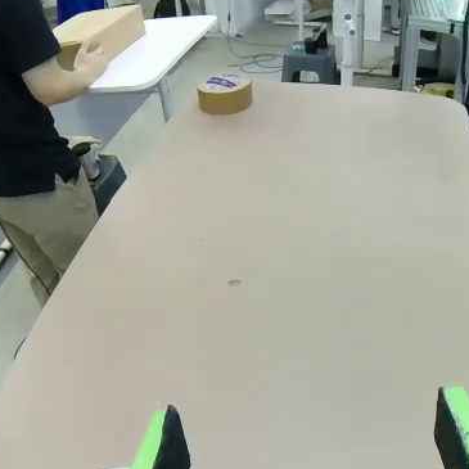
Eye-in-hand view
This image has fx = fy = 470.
Q: How wide does the tape roll at column 224, row 94 measure?
A) 0.107 meters B) 0.160 meters C) 0.071 meters D) 0.048 meters
A: A)
Q: Could you check which is nearer to the camera, the box at column 112, row 28 or the tape roll at column 224, row 94?
A) the box B) the tape roll
A: B)
Q: Give the 3D distance separating the tape roll at column 224, row 94 and the box at column 112, row 28.
A) 0.622 meters B) 0.357 meters
A: A)
